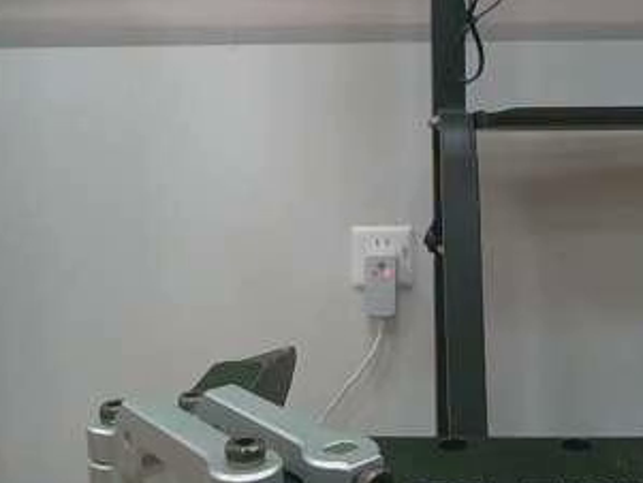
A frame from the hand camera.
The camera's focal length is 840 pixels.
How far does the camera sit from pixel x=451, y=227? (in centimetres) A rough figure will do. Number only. 90
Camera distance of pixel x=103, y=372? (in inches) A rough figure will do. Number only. 49
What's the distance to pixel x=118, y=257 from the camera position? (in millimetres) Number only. 1221
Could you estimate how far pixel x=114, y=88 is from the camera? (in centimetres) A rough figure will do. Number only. 119
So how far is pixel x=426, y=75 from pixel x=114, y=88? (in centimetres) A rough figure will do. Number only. 43
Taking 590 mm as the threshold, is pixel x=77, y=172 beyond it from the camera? yes
